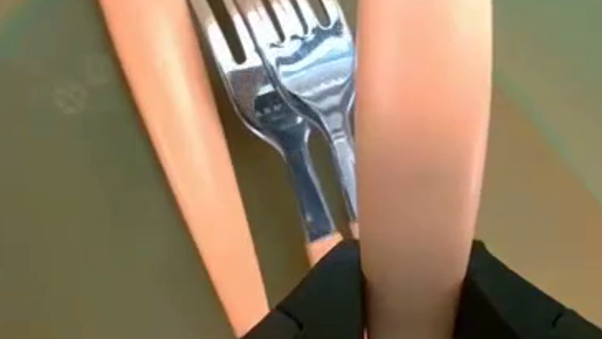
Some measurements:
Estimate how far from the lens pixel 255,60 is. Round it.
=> 0.14 m
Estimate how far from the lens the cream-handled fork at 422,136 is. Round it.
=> 0.07 m
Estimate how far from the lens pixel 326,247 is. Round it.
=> 0.15 m
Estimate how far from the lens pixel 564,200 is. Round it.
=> 0.19 m
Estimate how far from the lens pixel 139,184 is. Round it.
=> 0.14 m
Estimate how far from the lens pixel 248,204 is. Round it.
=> 0.15 m
